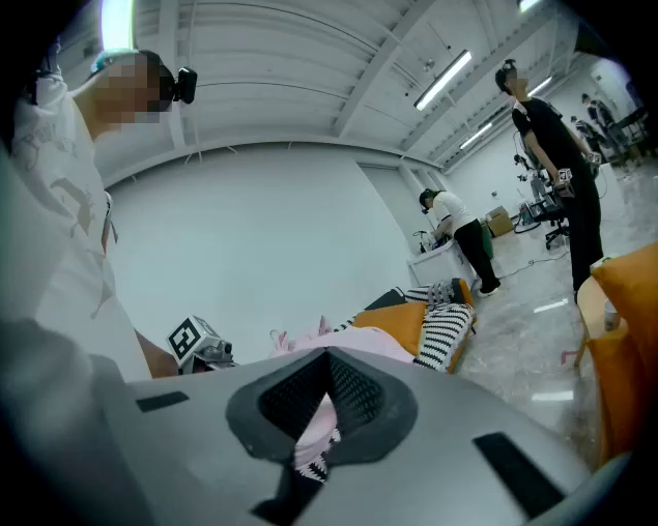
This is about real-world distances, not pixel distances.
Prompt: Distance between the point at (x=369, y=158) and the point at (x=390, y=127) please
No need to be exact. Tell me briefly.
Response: Best guess: 2 ft.

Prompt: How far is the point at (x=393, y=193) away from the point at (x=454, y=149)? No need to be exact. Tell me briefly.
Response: ~10 ft

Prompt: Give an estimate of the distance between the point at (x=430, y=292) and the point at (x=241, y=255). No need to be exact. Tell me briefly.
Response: Straight line: 5 ft.

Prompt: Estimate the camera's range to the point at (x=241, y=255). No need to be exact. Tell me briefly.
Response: 3 ft, roughly.

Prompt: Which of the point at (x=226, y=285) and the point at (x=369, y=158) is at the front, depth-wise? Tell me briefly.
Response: The point at (x=226, y=285), it seems.

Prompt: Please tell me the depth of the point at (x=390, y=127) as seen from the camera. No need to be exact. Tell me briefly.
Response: About 7 ft.

